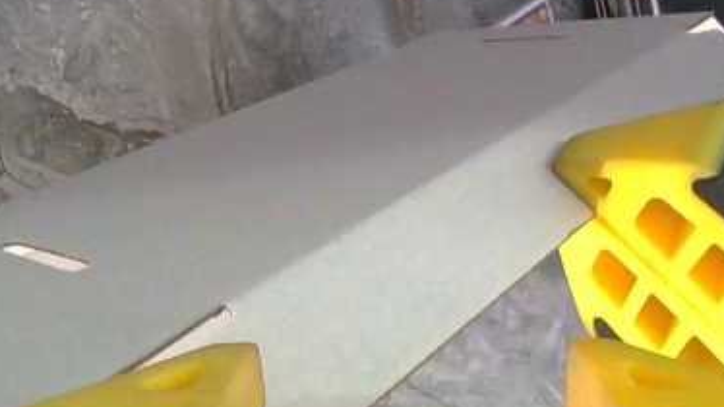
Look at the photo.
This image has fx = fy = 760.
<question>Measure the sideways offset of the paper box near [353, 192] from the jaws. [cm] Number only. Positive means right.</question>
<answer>-1.2</answer>
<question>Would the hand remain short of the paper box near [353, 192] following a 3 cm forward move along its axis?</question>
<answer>Yes</answer>
